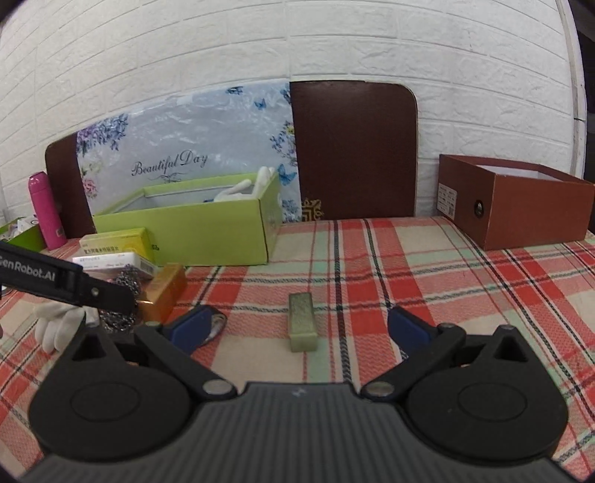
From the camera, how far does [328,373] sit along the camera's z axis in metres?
0.203

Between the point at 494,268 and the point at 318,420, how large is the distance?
1.162ft

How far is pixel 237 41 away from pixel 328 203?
347mm

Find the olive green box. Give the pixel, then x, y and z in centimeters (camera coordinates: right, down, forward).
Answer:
(303, 321), at (0.5, 7.1, 23.3)

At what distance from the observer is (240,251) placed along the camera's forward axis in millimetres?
350

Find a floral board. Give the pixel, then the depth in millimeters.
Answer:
(179, 156), 460 millimeters

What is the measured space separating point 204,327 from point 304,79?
1.462ft

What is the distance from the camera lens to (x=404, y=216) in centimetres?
48.4

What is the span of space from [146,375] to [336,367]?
18.3 centimetres

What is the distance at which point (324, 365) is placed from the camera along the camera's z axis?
0.212 m

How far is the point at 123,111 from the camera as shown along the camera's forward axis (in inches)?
17.56

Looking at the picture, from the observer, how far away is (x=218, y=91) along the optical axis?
1.366ft

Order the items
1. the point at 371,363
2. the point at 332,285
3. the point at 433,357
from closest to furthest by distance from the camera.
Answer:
the point at 433,357 < the point at 371,363 < the point at 332,285

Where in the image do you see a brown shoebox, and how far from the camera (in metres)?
(521, 203), 0.293 metres

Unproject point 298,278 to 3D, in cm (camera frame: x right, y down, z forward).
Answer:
(0.1, 4.5, 33.0)

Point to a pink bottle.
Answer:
(45, 210)

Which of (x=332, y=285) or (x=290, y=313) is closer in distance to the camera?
(x=290, y=313)

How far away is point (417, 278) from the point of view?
0.305 m

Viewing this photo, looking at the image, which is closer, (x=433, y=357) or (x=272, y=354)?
(x=433, y=357)

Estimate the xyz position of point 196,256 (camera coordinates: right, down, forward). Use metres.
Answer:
(-0.137, 0.022, 0.359)

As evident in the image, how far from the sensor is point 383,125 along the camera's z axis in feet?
1.392
